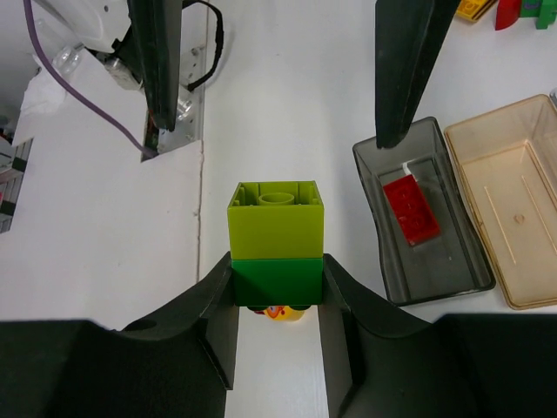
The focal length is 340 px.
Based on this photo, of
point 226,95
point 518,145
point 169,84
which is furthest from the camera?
point 226,95

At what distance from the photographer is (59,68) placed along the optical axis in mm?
804

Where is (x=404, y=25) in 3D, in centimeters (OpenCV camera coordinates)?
(3.7, -5.7, 10.4)

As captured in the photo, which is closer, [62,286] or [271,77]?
[271,77]

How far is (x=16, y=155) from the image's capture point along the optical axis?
813 mm

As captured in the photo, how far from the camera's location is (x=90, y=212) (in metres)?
0.605

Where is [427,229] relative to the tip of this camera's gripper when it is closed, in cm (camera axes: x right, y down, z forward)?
(13.7, -0.6, 17.2)

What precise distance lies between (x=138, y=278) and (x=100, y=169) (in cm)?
25.7

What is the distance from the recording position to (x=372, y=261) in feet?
1.180

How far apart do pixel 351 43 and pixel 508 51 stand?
19.0cm

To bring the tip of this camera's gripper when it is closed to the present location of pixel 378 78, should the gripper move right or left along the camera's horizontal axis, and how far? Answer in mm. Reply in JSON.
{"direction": "right", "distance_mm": 36}

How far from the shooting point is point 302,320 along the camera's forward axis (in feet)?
1.225

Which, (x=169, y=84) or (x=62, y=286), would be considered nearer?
(x=169, y=84)

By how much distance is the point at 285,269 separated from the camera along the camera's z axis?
118 mm

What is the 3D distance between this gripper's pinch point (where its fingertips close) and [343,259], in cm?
23.2

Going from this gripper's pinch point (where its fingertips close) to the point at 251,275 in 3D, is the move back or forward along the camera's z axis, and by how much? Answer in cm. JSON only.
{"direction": "back", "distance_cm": 3.0}

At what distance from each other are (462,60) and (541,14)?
0.077m

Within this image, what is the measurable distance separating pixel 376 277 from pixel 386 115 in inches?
10.43

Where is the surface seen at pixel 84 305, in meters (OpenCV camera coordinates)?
(-0.314, 0.145, 0.533)

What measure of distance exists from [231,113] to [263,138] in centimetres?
8.4

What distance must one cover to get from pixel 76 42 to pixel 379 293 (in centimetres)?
92.1

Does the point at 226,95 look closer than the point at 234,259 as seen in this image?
No

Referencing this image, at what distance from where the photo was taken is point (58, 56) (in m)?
0.818

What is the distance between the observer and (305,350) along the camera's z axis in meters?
0.362

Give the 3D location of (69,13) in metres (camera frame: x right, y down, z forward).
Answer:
(-0.248, -0.230, 0.389)

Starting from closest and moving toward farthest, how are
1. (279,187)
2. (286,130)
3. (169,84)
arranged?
1. (169,84)
2. (279,187)
3. (286,130)

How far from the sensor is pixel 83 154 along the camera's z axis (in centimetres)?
67.8
